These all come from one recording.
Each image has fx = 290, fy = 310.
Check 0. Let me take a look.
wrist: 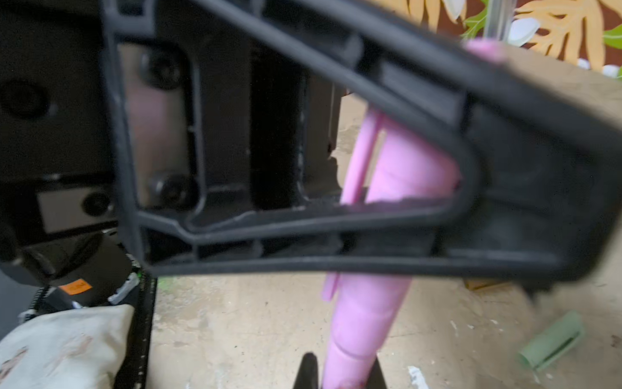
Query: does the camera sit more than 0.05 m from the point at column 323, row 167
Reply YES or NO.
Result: YES.
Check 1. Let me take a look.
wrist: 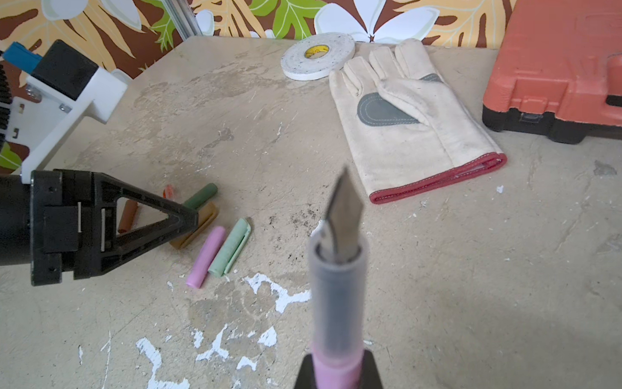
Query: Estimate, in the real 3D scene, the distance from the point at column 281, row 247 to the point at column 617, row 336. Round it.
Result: They're about 0.25 m apart.
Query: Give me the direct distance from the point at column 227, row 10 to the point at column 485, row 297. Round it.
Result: Around 0.70 m.
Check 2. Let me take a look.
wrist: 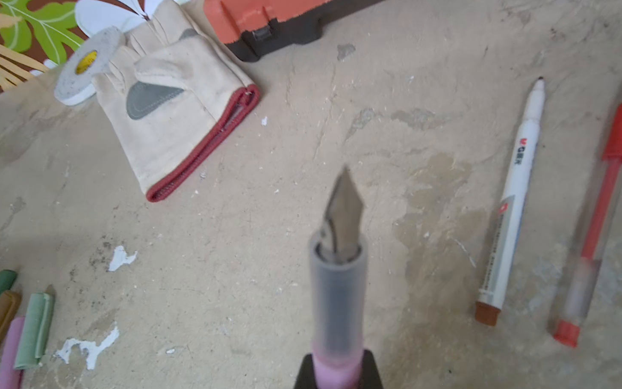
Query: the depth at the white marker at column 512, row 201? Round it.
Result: It's roughly 0.14 m from the lens.
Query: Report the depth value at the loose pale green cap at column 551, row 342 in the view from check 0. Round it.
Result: Depth: 0.20 m.
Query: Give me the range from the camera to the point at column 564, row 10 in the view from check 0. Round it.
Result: The camera is 0.50 m from the point at column 564, row 10 in the view from check 0.
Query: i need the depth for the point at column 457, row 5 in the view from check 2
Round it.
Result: Somewhere near 0.21 m.
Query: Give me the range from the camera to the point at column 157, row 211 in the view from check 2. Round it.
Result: The camera is 0.26 m from the point at column 157, row 211 in the view from check 2.
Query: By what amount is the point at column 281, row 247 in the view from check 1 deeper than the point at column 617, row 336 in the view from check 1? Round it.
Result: Roughly 0.11 m farther from the camera.
